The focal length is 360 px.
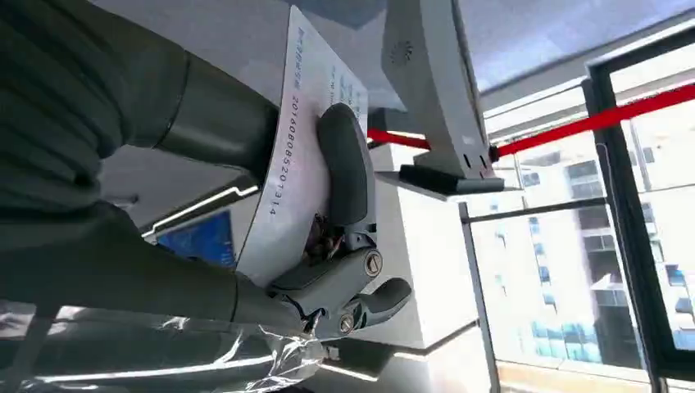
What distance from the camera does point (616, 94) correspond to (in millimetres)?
2994

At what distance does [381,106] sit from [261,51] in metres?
1.389

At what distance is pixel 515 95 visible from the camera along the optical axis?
3.182 m

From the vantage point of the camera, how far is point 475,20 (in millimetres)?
2104

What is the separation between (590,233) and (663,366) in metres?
1.076

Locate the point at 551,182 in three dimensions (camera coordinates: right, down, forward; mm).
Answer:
(1917, -152, 3312)

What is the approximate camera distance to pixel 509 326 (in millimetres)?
3575

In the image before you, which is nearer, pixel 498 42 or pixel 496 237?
pixel 498 42

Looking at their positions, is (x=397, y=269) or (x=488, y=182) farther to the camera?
(x=397, y=269)

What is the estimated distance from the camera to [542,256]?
336.1 cm

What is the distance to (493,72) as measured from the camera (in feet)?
9.505

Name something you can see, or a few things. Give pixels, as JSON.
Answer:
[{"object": "card", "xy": [298, 139]}]

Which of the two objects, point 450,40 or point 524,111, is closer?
point 450,40

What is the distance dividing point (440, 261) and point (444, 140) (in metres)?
2.451

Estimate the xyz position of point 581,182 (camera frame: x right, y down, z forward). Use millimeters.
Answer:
(2084, -145, 3140)

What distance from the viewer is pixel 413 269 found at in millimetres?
3056

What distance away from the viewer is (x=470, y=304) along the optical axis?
11.695ft

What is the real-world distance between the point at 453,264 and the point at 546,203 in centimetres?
104.0
